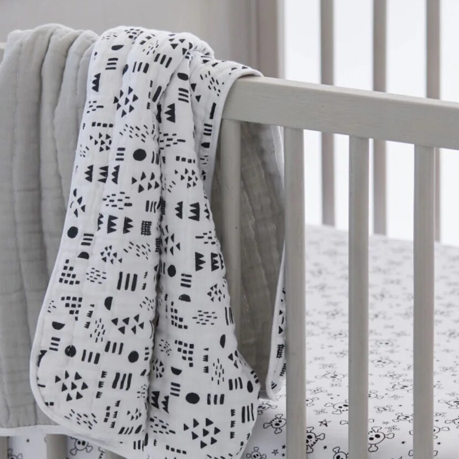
Judging from the image, how far is the geometric print blanket located at (148, 268) from the blanket draped over rail located at (40, 215)?
Answer:
0.6ft.
